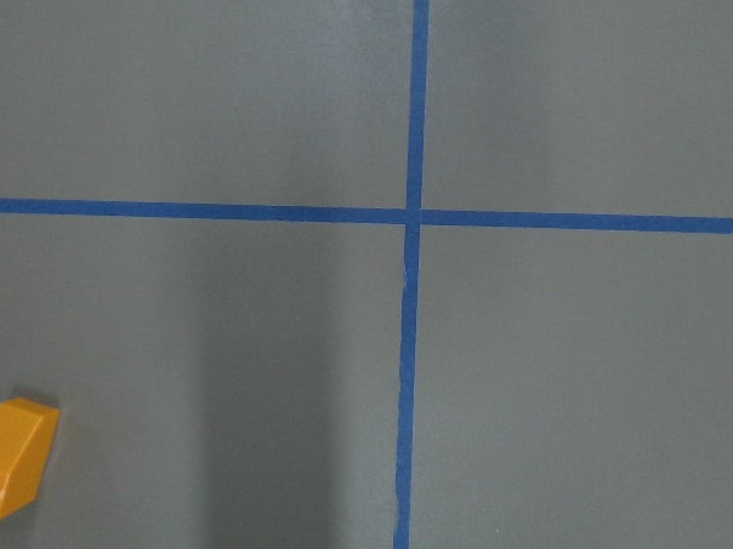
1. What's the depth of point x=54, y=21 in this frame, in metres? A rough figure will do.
0.38 m
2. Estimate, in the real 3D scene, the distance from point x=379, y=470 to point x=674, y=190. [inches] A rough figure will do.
10 in
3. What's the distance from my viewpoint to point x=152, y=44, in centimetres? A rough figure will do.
37 cm
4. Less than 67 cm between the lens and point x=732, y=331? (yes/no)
yes
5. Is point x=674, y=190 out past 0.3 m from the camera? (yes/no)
yes
